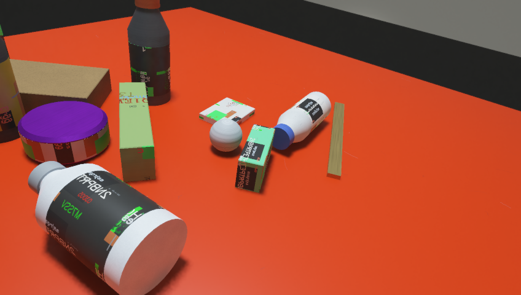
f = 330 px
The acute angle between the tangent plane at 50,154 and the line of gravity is 0°.
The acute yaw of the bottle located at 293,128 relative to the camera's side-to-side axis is 59°.
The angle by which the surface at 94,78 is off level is 0°.
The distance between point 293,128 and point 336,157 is 2.6 inches.
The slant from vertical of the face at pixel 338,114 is 90°.
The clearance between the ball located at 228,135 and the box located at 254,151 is 0.4 inches.
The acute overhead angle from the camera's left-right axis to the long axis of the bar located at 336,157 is 77°.
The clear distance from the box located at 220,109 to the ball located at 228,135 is 0.8 inches.
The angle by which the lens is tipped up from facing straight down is 56°.
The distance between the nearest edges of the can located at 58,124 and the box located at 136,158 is 0.5 inches.
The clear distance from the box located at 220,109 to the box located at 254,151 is 1.8 inches.
